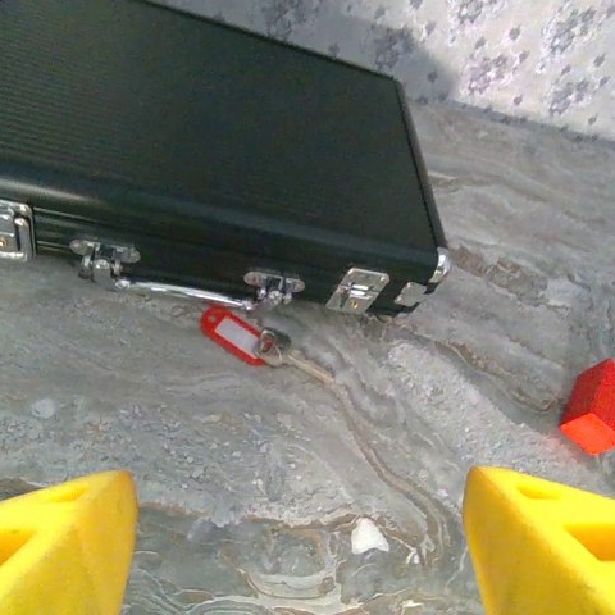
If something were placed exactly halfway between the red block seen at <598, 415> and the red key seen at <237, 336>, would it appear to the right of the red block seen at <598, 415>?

no

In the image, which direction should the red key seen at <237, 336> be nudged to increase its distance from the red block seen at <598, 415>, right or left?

left

